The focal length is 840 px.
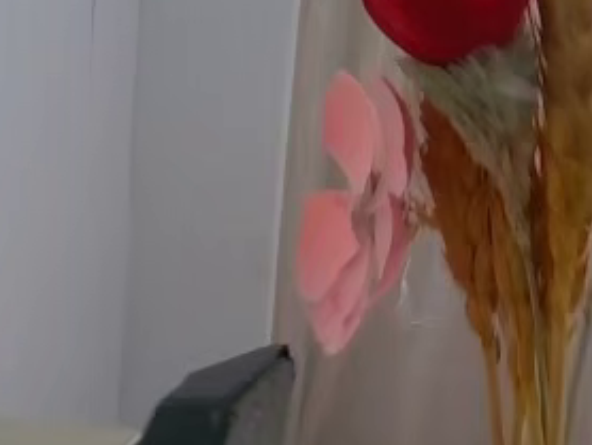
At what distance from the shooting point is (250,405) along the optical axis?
0.265 feet

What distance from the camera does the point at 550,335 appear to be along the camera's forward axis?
0.379 ft

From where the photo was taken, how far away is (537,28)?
0.120 metres

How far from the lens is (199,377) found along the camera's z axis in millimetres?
90

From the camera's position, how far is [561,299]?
11.4 cm

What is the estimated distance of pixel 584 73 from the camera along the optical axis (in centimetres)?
12.0
